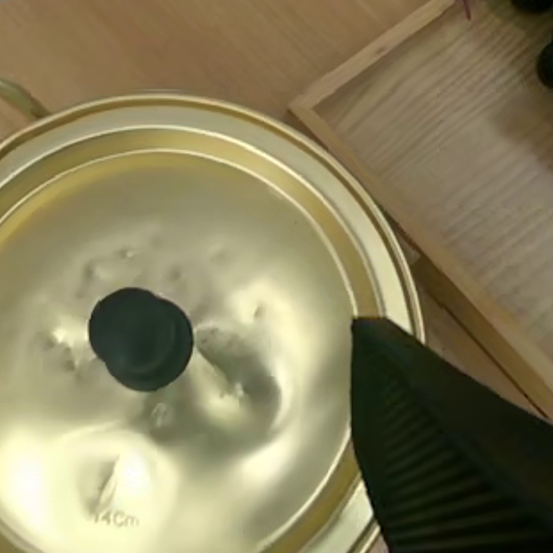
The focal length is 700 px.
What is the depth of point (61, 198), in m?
0.235
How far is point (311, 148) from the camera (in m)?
0.231
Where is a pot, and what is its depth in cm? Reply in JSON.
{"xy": [152, 270], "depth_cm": 21.8}
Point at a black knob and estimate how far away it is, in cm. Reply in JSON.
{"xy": [140, 332], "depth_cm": 18.6}
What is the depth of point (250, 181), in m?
0.234
